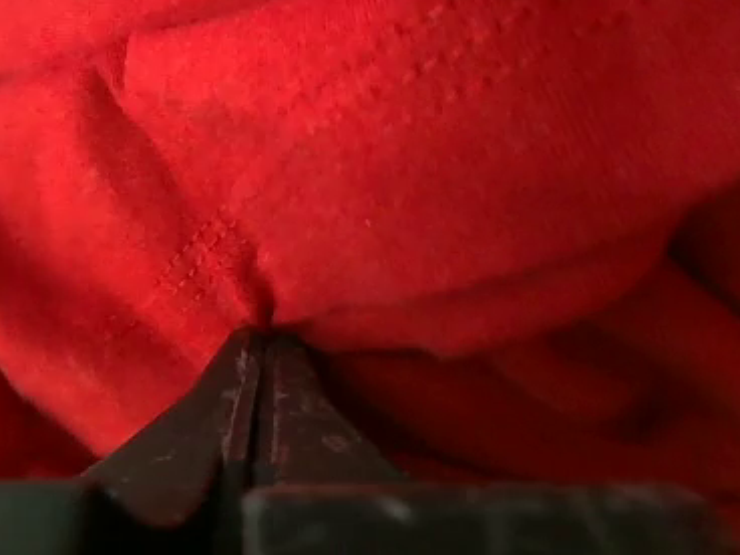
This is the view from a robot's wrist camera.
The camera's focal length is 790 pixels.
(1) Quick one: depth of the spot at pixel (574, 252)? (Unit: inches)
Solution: approx. 3.2 inches
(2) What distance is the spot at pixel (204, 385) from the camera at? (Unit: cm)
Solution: approx. 11.2 centimetres
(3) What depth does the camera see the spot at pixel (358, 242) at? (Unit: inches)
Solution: approx. 3.7 inches
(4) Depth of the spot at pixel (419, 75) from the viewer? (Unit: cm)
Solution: approx. 8.1 centimetres
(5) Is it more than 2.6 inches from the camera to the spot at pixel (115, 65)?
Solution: yes
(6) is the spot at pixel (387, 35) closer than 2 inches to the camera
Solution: no
